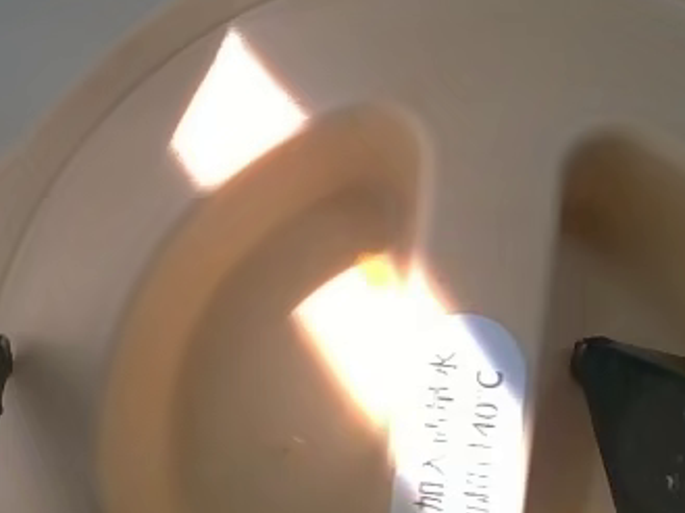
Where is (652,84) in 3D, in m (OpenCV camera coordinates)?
(0.036, -0.020, 0.104)

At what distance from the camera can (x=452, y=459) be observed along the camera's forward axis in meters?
0.087

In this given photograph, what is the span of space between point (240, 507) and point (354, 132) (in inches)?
1.96

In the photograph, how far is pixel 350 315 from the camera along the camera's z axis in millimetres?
110

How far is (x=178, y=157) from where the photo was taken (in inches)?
4.01

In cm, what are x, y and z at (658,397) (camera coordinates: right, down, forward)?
(3.1, 1.4, 8.7)

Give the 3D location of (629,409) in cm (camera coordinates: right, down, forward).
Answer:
(3.0, 1.6, 9.2)

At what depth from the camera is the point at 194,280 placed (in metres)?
0.105

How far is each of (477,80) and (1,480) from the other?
0.076 metres

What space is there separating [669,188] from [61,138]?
0.242ft

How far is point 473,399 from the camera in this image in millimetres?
89

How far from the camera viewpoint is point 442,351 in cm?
9.1

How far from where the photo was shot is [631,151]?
0.334 feet

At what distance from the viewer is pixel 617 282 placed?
0.357 ft

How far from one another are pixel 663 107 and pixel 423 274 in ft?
0.116

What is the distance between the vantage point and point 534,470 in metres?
0.105

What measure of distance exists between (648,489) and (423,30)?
0.191 feet

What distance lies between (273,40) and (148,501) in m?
0.060
